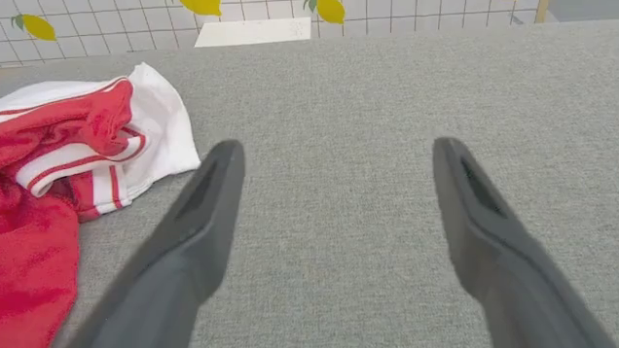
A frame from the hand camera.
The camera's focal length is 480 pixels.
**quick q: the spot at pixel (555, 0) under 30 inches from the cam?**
No.

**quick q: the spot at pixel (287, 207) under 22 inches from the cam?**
Yes.

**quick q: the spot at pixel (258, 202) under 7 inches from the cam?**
No.

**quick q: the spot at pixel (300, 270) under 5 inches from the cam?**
No.

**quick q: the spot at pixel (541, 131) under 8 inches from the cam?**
No.

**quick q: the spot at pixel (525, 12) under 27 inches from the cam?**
No.

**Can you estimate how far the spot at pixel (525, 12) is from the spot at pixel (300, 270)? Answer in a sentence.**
My estimate is 34.7 inches.

